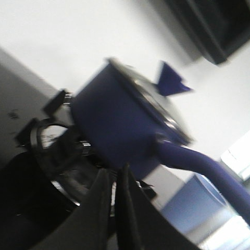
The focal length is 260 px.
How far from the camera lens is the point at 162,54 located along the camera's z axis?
63.9 cm

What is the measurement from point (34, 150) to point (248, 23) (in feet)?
1.788

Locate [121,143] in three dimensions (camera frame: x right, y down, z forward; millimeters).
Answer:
(-4, 21, 299)

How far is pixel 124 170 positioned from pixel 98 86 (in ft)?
0.727

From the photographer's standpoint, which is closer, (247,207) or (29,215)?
(247,207)

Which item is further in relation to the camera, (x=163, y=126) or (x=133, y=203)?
(x=163, y=126)

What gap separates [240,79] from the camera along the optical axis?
74.9 centimetres

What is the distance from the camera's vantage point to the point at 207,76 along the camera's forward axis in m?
0.716

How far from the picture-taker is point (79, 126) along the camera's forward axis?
0.312 meters

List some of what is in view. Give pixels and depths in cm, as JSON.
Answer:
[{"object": "pot", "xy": [121, 125], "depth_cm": 29.5}, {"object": "blue knob", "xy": [171, 82], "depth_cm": 33.9}, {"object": "long handle", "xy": [208, 169], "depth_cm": 23.7}]

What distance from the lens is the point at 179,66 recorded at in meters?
0.675

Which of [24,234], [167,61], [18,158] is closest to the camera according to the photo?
[24,234]

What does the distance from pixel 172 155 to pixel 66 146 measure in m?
0.143

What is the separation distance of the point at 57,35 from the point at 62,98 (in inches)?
7.77

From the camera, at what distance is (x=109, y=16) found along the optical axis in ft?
1.794

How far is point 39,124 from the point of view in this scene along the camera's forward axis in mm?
382

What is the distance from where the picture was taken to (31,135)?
35.3 centimetres

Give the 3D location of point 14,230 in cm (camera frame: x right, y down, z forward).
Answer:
(-9.7, 9.2, 22.6)
